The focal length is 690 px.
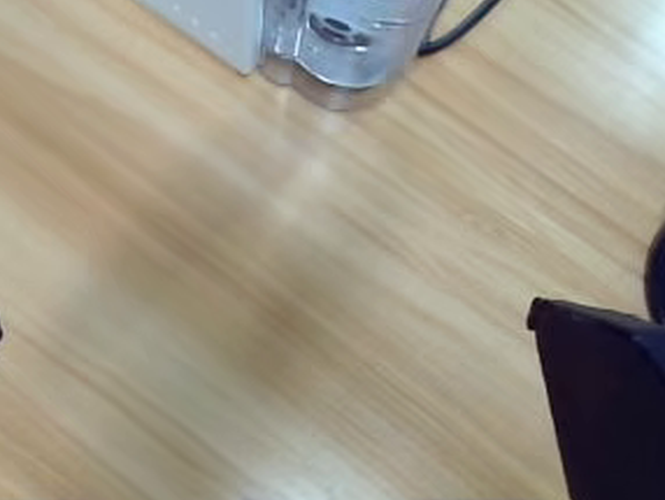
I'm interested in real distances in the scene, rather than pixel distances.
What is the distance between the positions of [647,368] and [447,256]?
284mm

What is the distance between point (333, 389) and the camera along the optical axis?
0.347 m

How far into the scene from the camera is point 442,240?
37.9 cm

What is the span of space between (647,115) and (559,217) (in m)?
0.080

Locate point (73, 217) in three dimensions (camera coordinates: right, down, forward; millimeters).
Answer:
(-134, -17, 352)

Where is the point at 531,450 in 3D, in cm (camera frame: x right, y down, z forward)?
(10.1, 10.2, 35.4)

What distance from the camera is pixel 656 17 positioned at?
0.434 metres

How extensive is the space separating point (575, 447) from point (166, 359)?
0.260m

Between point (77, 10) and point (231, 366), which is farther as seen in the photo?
point (77, 10)

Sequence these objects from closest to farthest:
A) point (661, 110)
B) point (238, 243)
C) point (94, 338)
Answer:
1. point (94, 338)
2. point (238, 243)
3. point (661, 110)

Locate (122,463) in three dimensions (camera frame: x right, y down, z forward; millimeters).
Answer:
(-103, 104, 321)

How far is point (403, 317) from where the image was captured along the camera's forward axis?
36.4cm

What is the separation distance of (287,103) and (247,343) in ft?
0.435

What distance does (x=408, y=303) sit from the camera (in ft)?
1.201

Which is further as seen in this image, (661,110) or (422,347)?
(661,110)

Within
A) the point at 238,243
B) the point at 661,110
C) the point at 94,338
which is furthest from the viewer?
the point at 661,110

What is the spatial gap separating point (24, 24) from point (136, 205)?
11.8 cm

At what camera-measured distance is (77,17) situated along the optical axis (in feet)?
1.260

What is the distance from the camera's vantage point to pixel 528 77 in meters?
0.413

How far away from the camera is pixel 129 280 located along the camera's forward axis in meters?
0.347

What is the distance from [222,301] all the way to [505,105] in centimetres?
18.9

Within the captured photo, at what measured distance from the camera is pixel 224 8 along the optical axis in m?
0.343

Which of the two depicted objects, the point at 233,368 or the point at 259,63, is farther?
the point at 259,63
